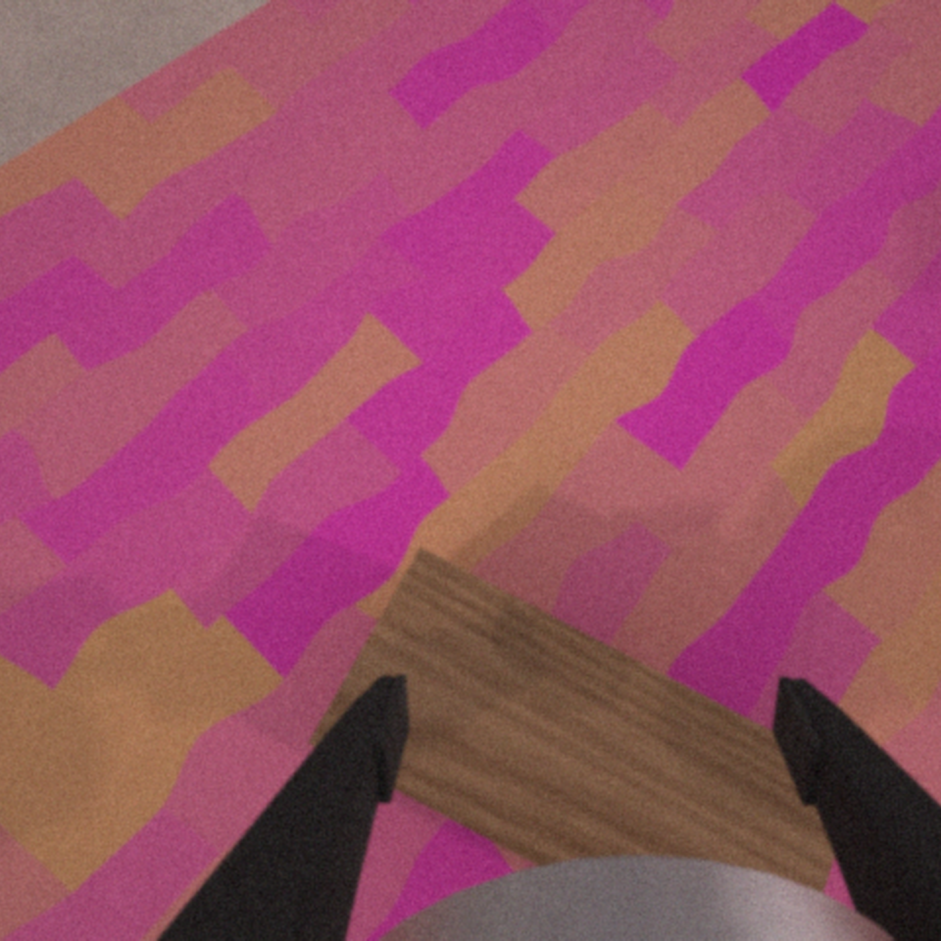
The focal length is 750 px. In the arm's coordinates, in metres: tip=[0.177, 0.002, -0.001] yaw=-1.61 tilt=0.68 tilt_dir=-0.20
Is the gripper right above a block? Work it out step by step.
Block: pixel (573, 738)
Spot straight below the gripper: (562, 705)
Offset right in the image ~ 0.002 m
Offset up in the image ~ -0.009 m
Image right, in the arm's axes = (cos(yaw), sin(yaw)) = (cos(-1.61), sin(-1.61)) = (-0.039, -0.999)
Image up, in the arm's axes = (-sin(yaw), cos(yaw)) = (0.999, -0.039)
Move = offset right * image right + offset up * image up = 0.002 * (-0.039, -0.999) + (-0.009) * (0.999, -0.039) = (-0.009, -0.002) m
Target = tip + move = (0.177, 0.002) + (-0.009, -0.002) = (0.168, 0.000) m
Distance to move = sqrt((-0.009)**2 + (-0.002)**2) = 0.009 m
Lined up (within 0.02 m)? 0.009 < 0.02, so yes
